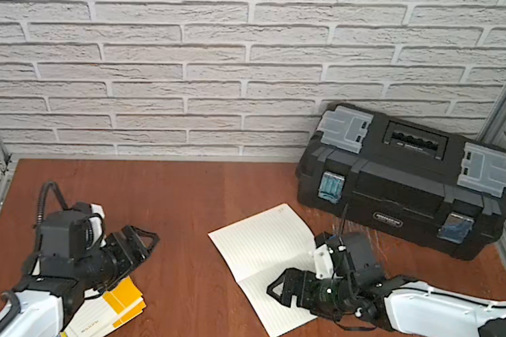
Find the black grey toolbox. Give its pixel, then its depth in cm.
(452, 192), 94.4 cm
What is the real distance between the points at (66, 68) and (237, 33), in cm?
37.6
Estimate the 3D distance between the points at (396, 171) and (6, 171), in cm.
91.2
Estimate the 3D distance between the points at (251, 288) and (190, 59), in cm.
49.9
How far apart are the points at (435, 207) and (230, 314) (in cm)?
44.6
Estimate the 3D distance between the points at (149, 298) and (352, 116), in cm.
57.7
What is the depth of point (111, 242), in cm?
79.2
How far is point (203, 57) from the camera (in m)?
1.060
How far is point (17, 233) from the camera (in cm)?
109.2
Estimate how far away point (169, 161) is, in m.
1.250
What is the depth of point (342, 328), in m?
0.805
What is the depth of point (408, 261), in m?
1.052
